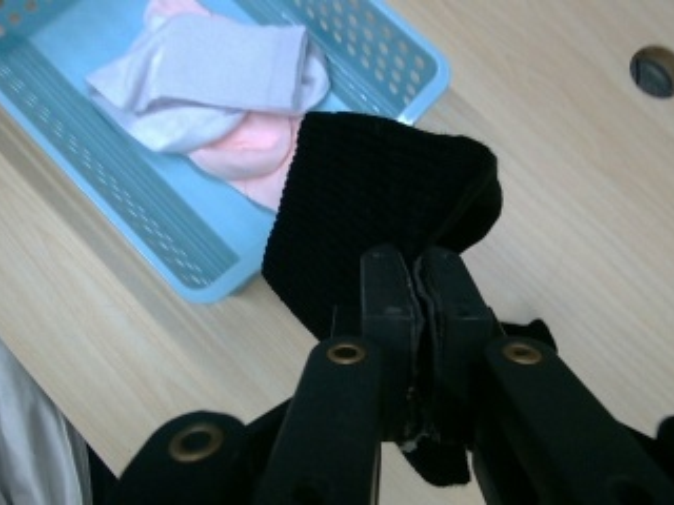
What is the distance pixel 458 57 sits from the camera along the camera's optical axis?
0.368 m

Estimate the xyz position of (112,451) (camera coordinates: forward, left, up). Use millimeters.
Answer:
(320, 152, -136)

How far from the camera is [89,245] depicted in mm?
345

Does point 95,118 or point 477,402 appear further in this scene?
point 95,118

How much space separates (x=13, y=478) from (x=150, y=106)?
292mm

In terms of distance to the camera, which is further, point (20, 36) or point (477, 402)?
point (20, 36)

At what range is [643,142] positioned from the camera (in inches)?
13.86

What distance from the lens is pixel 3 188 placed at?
1.166 ft

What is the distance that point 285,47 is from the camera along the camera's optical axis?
1.122ft

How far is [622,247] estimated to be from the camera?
1.105ft

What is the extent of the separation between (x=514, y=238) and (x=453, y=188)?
245 millimetres

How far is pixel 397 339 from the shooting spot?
0.079 m

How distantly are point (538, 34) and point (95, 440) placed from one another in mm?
459

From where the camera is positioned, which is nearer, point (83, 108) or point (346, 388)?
point (346, 388)

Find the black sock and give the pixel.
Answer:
[375,211]

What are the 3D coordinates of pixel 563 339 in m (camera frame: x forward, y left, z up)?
(0.325, -0.167, -0.064)

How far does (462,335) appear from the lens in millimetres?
76

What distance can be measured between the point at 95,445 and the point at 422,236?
30.5 centimetres
